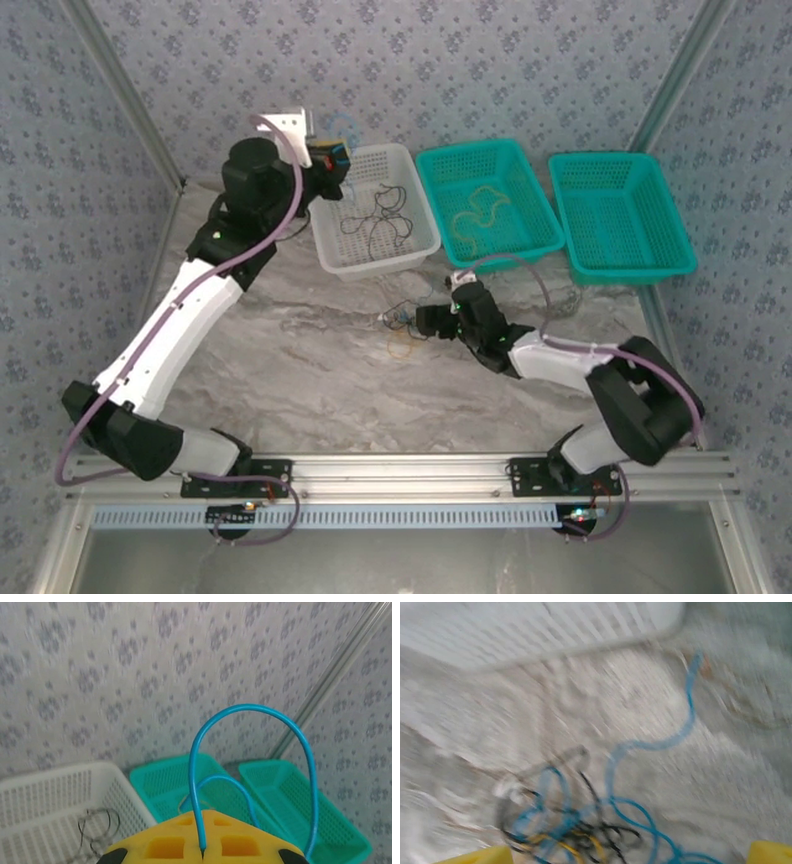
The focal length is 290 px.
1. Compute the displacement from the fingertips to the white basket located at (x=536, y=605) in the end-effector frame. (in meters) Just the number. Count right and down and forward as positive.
(-0.051, -0.075, 0.112)
